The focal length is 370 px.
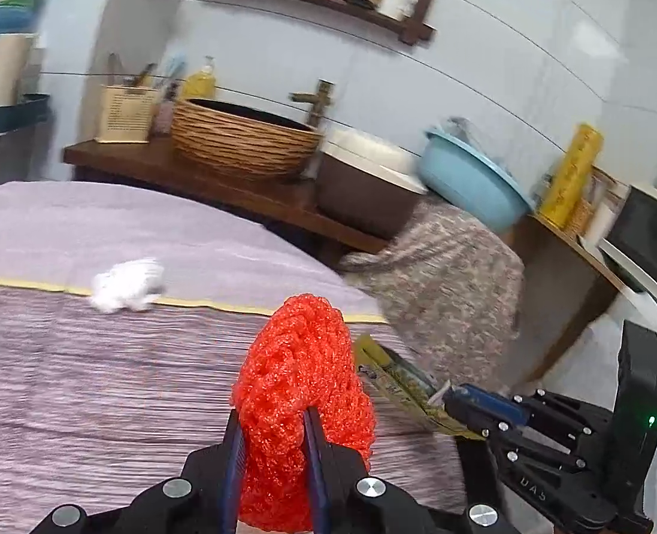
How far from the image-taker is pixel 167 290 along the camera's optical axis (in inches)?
14.23

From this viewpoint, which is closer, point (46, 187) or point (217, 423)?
point (217, 423)

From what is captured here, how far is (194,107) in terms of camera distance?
0.713 metres

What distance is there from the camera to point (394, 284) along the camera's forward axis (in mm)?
813

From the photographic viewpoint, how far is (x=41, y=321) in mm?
248

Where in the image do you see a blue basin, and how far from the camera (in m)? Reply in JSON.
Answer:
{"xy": [475, 181], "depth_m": 0.809}

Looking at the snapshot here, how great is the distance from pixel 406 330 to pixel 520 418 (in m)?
0.656

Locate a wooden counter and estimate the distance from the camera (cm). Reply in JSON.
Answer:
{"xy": [203, 178], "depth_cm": 73.7}

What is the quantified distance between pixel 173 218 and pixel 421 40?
3.213 feet

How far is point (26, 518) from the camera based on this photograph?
4.62 inches

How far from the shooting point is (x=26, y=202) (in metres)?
0.394

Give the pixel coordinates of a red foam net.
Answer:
(302, 397)

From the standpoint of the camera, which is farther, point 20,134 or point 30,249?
point 20,134

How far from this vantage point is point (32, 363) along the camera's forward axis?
21.0cm

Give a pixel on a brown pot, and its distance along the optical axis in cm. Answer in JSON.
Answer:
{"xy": [362, 181], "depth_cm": 71.4}

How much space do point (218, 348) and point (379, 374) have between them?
147 millimetres

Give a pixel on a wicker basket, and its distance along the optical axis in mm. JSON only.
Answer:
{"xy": [245, 139], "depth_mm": 733}

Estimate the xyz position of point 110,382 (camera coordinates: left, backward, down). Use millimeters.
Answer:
(166, -235, 85)

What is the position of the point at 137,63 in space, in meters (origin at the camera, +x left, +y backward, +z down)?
(0.521, -0.857, -0.629)

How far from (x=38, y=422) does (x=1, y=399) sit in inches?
1.50

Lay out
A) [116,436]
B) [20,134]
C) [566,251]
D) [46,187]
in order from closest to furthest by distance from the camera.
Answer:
[116,436]
[46,187]
[20,134]
[566,251]

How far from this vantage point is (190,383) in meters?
0.271
